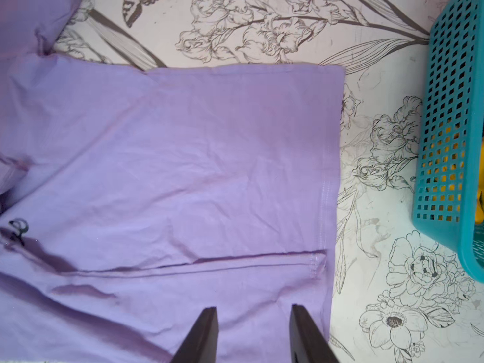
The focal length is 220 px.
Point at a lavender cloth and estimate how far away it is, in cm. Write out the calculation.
Location: (172, 198)
Opposite edges: (5, 210), (335, 223)
Apparent span = sqrt((335 - 5)^2 + (223 - 210)^2) = 330 px
Physical span: about 40.9 cm
Distance from the camera = focal length * physical span / apparent span = 220 * 40.9 / 330 = 27.3 cm
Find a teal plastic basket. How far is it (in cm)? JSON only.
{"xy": [449, 211], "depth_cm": 24.0}
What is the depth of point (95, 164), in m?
0.274
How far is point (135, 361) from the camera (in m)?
0.275
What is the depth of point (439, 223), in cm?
25.2
